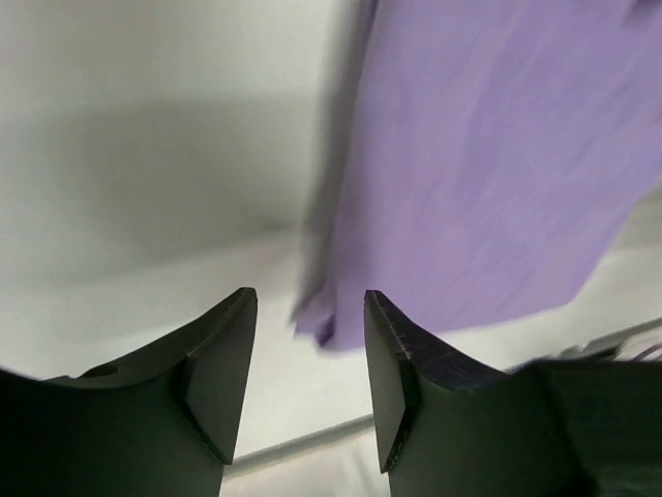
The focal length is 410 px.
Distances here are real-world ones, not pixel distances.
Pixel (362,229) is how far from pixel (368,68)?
7 cm.
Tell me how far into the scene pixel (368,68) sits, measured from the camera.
14 cm.
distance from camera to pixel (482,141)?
18 cm.
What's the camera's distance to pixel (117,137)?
12 cm.
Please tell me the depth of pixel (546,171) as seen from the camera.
21 cm.
